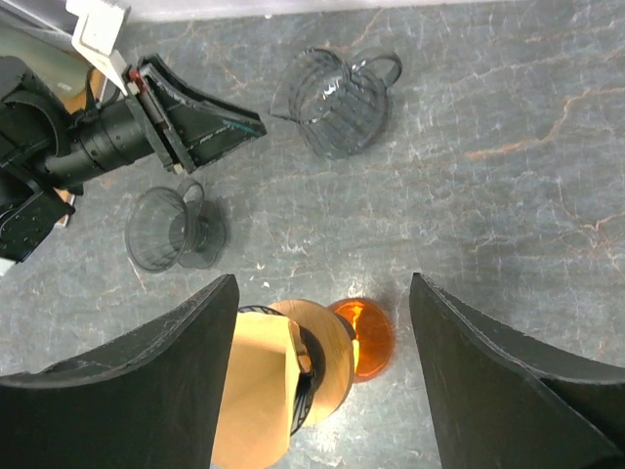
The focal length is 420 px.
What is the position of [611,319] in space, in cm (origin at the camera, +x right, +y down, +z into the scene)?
(26.2, 7.5, 35.5)

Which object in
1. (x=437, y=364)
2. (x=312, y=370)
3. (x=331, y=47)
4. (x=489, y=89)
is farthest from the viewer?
(x=331, y=47)

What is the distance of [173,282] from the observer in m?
0.60

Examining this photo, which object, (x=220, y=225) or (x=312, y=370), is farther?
(x=220, y=225)

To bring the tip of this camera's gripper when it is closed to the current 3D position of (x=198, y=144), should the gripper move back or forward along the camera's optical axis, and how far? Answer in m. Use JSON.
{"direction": "forward", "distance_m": 0.256}

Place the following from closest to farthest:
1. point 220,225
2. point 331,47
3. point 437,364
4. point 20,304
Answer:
point 437,364 < point 331,47 < point 220,225 < point 20,304

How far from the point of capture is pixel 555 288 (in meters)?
0.38

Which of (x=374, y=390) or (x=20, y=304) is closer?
(x=374, y=390)

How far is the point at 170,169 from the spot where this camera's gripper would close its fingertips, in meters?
0.30

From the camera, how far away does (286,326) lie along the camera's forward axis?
0.26m

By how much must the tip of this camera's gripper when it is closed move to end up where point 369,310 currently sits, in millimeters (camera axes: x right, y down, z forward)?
(59, 64, 306)

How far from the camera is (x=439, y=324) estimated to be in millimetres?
110

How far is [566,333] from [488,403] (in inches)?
14.10

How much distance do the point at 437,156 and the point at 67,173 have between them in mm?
364

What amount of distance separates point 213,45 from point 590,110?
49.0cm

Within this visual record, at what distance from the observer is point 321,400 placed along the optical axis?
31.9cm

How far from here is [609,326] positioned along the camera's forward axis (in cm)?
35.6

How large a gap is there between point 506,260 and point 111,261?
22.36 inches

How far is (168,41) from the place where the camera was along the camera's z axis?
65.8 cm

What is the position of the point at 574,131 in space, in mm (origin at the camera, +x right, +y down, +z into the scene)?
(247, -97, 384)

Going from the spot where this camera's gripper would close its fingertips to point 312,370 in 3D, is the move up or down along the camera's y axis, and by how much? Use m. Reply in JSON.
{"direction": "down", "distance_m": 0.070}

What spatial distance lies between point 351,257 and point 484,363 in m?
0.40

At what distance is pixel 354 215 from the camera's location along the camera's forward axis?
481 millimetres

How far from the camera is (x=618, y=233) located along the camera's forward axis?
1.180ft

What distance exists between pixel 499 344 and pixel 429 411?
380 mm

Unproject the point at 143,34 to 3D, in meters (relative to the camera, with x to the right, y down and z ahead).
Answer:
(-0.274, -0.324, 0.689)

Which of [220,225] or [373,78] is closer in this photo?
[373,78]
